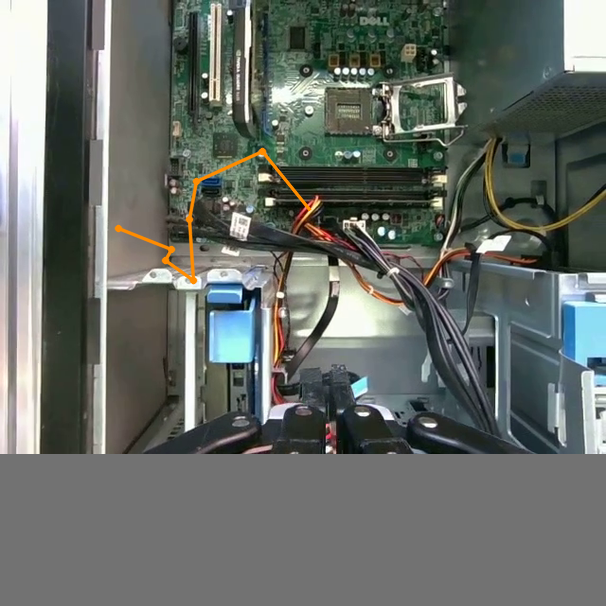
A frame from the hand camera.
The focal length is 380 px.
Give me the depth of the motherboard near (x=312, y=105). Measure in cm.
33.3 cm

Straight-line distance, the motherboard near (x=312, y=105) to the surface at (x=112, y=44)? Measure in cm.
16.5 cm

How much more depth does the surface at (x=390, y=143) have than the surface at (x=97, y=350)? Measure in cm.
15.5 cm

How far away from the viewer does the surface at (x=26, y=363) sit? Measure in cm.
34.4 cm

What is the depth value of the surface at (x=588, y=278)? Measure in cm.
18.4 cm

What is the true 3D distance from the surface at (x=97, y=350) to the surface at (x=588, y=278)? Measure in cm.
24.2 cm

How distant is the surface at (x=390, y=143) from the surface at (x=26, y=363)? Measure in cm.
38.9 cm

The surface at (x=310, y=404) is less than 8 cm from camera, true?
no

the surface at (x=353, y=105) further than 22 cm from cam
yes

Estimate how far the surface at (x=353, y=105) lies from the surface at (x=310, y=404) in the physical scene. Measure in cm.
27.2 cm

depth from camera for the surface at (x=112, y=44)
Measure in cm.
22.3 cm

